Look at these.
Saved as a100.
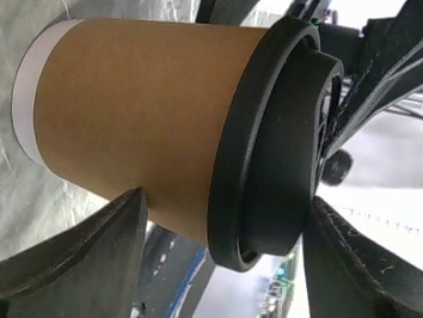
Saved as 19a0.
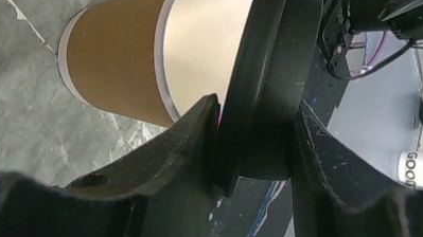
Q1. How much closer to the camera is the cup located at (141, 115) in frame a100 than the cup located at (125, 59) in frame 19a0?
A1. 5.1 cm.

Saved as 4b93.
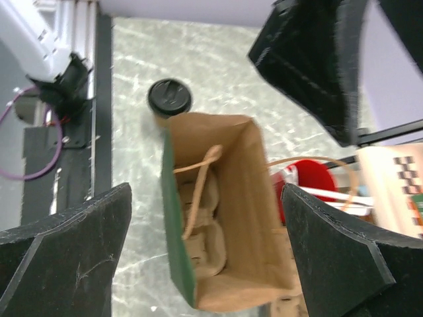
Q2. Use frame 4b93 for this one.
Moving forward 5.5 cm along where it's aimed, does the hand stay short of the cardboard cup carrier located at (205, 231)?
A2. Yes.

